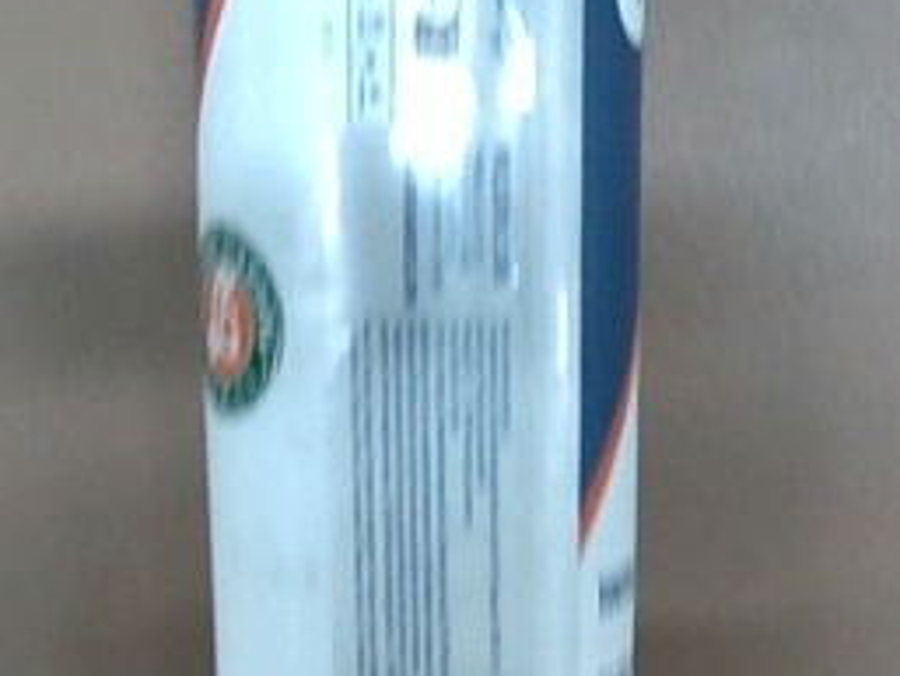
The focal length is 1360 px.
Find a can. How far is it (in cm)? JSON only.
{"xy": [421, 345], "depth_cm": 19.4}
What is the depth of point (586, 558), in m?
0.21
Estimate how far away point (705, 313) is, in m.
0.27
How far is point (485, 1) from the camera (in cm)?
18.5
